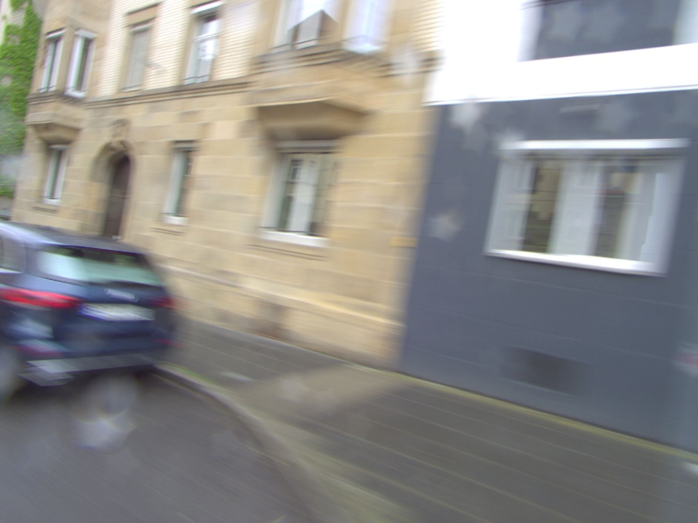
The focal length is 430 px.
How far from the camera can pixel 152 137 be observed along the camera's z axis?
36.8 feet

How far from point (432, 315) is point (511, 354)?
4.05ft

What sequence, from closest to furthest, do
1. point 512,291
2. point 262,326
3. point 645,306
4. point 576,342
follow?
point 645,306, point 576,342, point 512,291, point 262,326

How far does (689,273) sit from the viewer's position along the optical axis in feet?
15.4

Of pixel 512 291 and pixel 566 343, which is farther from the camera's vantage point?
pixel 512 291

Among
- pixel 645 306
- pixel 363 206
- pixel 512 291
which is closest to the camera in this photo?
pixel 645 306

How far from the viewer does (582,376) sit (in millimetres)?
5193

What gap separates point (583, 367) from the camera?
515cm

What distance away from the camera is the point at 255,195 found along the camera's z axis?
8835 mm

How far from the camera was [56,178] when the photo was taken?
1514 centimetres

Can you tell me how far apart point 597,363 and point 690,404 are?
951 mm

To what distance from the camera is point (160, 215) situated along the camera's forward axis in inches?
423

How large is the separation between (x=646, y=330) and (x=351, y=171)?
4.88 meters

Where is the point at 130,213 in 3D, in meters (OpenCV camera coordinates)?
(-5.61, -1.18, 11.27)

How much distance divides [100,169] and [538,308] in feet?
40.9

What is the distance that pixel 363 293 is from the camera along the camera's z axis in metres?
7.08

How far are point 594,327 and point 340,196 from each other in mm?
4400

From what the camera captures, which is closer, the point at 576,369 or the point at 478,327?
the point at 576,369

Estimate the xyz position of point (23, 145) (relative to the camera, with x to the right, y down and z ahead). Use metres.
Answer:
(-13.87, -4.74, 18.92)

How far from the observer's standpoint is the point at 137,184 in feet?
37.2

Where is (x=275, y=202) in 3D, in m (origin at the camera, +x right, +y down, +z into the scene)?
(-1.50, -1.16, 8.86)

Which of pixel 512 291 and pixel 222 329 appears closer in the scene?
pixel 512 291

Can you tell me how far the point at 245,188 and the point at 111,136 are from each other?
18.7ft
